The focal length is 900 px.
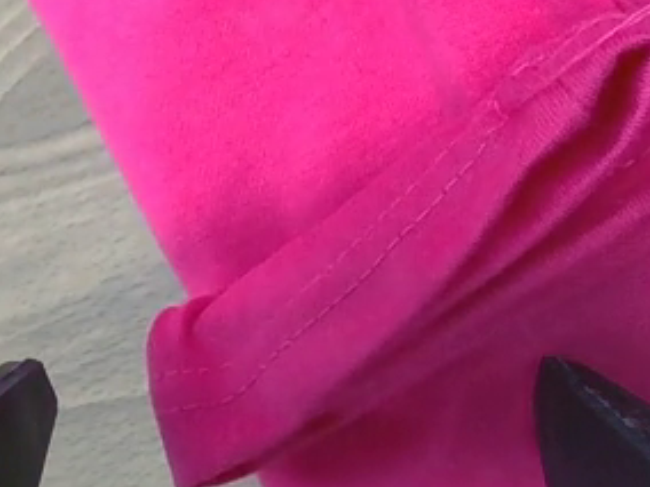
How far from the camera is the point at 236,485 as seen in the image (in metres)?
0.188

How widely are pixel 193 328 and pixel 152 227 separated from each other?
3.0cm

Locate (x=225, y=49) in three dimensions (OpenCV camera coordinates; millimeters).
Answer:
(-18, -36, 167)

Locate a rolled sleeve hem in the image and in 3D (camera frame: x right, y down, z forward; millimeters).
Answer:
(278, 385), at (-8, 23, 145)

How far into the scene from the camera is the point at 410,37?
0.149 meters

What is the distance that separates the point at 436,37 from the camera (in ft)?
0.478

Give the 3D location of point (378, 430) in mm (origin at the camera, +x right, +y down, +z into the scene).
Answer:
(9, 33, 156)

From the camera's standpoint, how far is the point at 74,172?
0.636ft

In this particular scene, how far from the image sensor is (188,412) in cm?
15.3

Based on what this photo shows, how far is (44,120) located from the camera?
19.5cm

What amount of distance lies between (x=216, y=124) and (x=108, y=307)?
2.05 inches

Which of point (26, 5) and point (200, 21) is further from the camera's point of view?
point (26, 5)

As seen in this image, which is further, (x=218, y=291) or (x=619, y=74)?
(x=218, y=291)

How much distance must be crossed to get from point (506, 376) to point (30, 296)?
0.373ft

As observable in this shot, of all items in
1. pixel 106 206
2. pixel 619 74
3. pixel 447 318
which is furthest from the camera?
pixel 106 206

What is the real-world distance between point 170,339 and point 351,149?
0.046 m

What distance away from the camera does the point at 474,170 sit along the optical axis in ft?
0.417

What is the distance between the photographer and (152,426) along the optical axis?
0.640 feet
